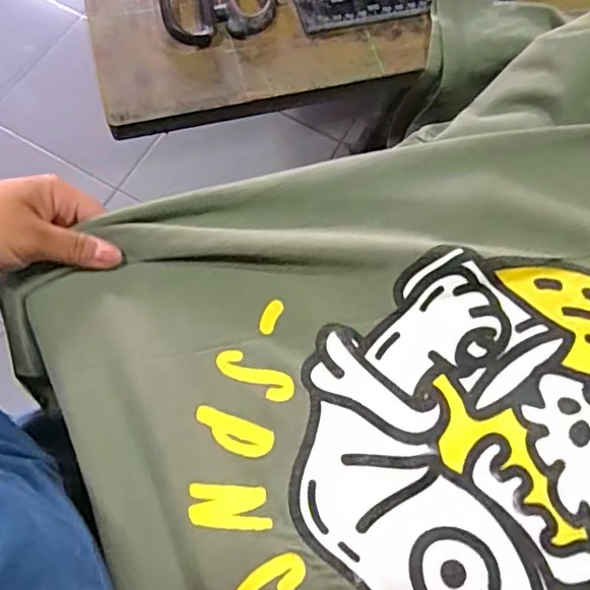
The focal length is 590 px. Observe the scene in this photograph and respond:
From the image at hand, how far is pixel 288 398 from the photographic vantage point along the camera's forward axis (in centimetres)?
32.8

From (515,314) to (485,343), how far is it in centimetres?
2.5

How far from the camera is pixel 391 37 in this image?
0.438 metres

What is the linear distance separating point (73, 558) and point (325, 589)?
0.119 meters

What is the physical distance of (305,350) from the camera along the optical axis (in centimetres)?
33.7

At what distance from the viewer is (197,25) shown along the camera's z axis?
417 mm

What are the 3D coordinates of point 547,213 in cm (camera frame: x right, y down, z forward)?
(15.8, -5.1, 36.7)

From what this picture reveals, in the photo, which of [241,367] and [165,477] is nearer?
[165,477]

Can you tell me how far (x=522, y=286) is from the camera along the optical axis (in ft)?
1.160

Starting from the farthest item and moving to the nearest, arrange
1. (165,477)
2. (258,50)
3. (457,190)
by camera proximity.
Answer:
(258,50), (457,190), (165,477)

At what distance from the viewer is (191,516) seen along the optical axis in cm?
29.2

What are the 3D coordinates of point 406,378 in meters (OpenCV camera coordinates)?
(0.063, 0.046, 0.334)

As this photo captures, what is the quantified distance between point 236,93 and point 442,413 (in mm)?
253

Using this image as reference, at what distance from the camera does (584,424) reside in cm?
33.5

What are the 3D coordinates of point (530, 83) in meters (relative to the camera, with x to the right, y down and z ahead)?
(0.164, -0.147, 0.405)

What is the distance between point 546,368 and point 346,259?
131 mm

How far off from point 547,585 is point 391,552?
0.260ft

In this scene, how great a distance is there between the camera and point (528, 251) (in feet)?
1.178

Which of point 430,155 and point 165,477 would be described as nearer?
point 165,477

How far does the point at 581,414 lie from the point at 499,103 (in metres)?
0.217

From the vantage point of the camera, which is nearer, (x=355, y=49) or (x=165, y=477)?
(x=165, y=477)

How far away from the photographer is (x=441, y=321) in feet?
1.152

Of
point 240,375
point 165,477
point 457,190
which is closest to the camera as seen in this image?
point 165,477
